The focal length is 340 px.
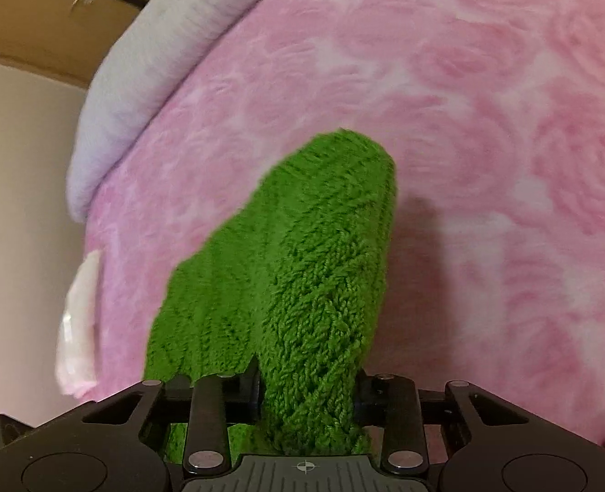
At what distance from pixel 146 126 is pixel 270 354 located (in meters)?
0.77

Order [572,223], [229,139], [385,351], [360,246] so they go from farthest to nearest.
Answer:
[229,139]
[385,351]
[572,223]
[360,246]

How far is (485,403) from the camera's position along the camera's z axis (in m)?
0.07

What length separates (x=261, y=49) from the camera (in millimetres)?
436

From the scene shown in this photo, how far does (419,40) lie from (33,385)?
71.58 inches

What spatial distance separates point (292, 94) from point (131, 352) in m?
0.46

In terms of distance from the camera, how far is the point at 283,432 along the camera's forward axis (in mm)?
90

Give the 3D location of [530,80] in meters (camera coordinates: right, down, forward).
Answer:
(0.160, -0.124, 0.184)

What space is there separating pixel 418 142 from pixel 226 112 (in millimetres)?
314

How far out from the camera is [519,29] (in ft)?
0.64

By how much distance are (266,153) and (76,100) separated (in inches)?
86.50

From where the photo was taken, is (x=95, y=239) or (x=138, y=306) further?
(x=95, y=239)

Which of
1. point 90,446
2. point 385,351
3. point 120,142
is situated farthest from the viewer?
point 120,142

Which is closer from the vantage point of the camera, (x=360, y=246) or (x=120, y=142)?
(x=360, y=246)

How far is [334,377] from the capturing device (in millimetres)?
97

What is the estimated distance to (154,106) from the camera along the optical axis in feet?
2.16

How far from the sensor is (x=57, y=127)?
1618 millimetres

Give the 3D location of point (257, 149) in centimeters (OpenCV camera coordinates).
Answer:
(-5.1, -11.2, 38.3)

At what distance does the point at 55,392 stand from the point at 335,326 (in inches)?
68.48

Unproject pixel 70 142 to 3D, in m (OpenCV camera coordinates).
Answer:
(-1.412, -0.676, 1.681)

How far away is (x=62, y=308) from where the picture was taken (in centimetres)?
139.4

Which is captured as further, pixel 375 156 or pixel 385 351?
pixel 385 351

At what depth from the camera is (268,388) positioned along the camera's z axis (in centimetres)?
9.8
